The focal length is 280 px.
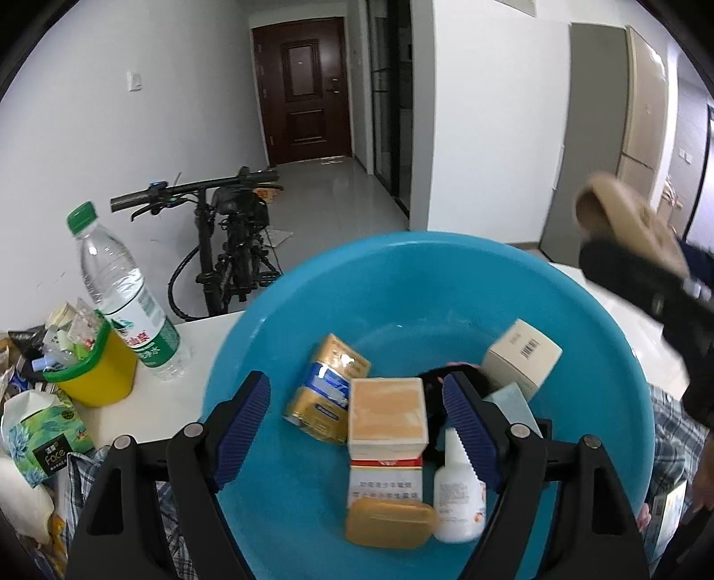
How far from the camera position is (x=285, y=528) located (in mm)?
110

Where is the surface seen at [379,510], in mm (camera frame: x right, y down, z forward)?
(16, 143, 146)

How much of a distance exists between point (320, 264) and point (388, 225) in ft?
6.073

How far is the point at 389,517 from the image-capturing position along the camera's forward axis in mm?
140

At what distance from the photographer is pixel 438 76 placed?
918 millimetres

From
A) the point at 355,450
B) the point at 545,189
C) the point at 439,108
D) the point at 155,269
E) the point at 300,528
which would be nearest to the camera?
the point at 300,528

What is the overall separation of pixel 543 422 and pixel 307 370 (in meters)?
0.216

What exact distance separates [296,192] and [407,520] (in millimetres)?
2855

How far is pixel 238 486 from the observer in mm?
112

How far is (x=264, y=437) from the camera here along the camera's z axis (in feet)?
0.549

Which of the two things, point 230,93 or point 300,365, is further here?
point 230,93

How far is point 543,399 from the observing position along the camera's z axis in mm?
219

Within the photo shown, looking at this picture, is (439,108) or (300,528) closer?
(300,528)

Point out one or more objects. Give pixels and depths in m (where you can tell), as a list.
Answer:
- blue plastic basin (594, 339)
- water bottle (125, 295)
- tissue pack (45, 433)
- orange-topped box (386, 413): 0.168 m
- beige barcode box (522, 357): 0.199 m
- folding bike (223, 250)

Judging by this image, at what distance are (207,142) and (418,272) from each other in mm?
1782

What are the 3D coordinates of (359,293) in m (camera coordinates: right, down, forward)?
(0.002, -0.007, 0.269)

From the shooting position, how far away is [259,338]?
0.633 ft

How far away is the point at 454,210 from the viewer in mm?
1456
